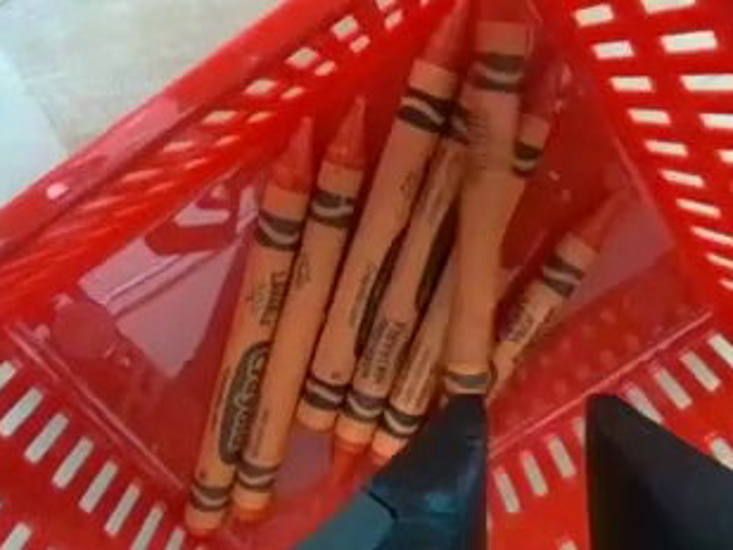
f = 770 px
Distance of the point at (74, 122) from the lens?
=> 15.5 cm
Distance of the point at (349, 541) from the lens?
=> 6.4 cm
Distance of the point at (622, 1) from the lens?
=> 12.1 cm
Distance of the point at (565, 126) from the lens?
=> 15.4 cm
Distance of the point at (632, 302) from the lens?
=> 16.7 cm
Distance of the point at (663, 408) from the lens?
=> 15.9 cm
